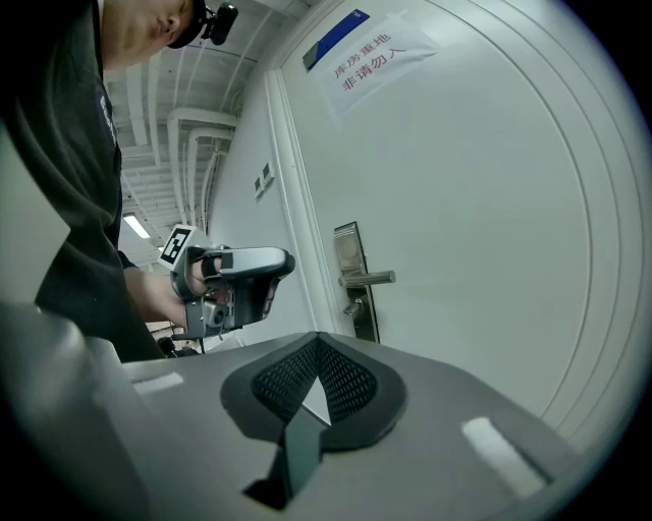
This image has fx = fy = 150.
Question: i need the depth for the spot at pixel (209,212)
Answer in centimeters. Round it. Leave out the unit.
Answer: 218

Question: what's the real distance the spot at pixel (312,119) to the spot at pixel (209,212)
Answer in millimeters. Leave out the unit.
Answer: 2650

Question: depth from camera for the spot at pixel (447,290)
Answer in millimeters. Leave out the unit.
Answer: 239

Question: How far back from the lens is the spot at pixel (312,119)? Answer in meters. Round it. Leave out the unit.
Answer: 0.38

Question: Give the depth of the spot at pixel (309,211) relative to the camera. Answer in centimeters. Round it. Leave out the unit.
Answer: 45

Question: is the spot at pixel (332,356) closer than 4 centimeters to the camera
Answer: no

